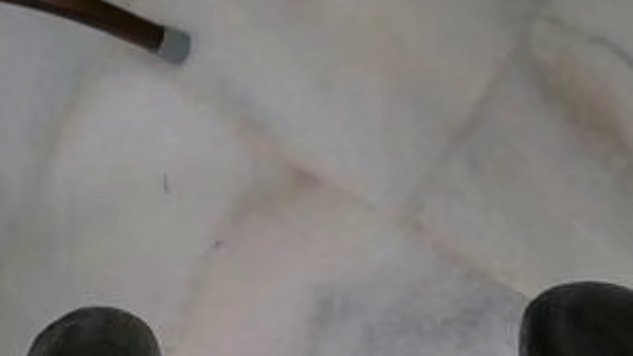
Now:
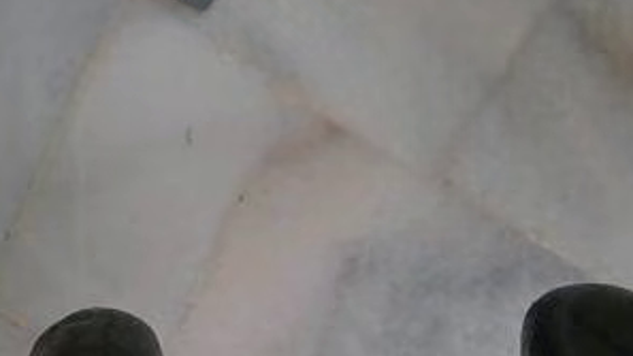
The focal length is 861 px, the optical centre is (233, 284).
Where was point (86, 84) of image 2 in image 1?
[66, 135]
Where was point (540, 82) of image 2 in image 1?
[504, 129]
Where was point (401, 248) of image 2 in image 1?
[374, 290]
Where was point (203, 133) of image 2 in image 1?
[180, 181]
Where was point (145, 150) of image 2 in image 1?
[124, 198]
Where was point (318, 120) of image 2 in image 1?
[291, 168]
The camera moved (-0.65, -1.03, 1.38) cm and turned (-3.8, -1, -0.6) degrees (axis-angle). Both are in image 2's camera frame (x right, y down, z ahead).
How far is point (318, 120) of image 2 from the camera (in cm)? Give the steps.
Same point in image 1: (291, 168)
Lens distortion: small
Corrected for the turn = (291, 168) rotated by (3.8, 1, 0.6) degrees = (308, 110)
Parallax in x = 308 - 318 = -10 px
Pixels from centre = 308 - 233 = 75 px
Depth = (focal length * move right - pixels from centre * move ahead) / parallax = (861 * (-0.65) - 75 * 1.38) / (-10) = (-559.65 - 103.5) / (-10) = -663.15 / (-10) = 66.3 cm
